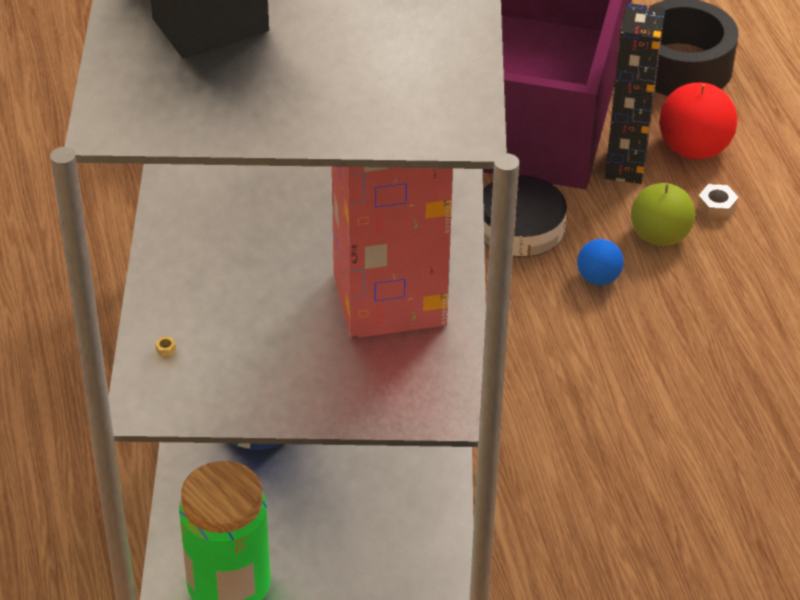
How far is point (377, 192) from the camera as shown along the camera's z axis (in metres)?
1.388

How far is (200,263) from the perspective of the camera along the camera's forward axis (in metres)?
1.539

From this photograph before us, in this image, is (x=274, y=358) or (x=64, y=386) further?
(x=64, y=386)

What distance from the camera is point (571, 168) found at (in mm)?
1980

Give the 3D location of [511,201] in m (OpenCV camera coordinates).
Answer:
(0.068, -0.060, 1.249)

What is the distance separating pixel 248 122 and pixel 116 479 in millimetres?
320

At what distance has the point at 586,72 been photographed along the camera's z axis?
211.8 cm

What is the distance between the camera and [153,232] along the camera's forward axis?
1562mm

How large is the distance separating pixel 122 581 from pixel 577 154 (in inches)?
26.72

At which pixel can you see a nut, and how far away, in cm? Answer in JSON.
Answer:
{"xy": [165, 342], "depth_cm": 147.6}

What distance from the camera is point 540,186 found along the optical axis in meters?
1.945

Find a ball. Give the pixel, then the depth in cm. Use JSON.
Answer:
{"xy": [600, 262], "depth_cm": 187.1}

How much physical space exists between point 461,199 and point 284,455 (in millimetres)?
298

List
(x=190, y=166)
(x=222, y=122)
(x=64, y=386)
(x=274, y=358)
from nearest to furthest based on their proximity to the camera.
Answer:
(x=222, y=122) → (x=274, y=358) → (x=190, y=166) → (x=64, y=386)

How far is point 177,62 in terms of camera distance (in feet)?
4.259

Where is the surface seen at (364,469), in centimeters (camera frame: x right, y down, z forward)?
(-3.0, 14.4, 173.4)

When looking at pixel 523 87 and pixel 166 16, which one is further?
pixel 523 87

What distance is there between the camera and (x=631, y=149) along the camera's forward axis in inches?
77.64

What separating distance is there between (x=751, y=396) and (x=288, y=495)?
1.384 ft
